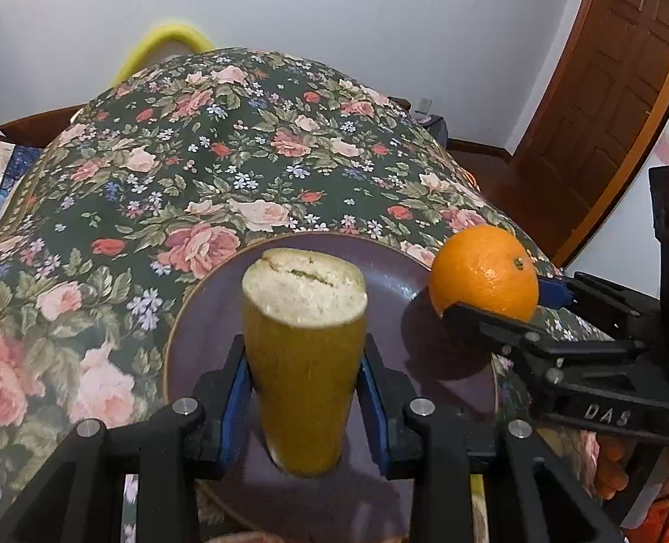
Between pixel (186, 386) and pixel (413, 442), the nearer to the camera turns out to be pixel (413, 442).
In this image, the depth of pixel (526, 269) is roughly 15.2 centimetres.
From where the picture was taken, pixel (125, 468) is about 5.6 centimetres away.
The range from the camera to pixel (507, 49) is 138.7 centimetres.
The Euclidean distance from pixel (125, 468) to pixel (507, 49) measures 213.9 centimetres.
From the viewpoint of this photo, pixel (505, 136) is 197.2 centimetres away.
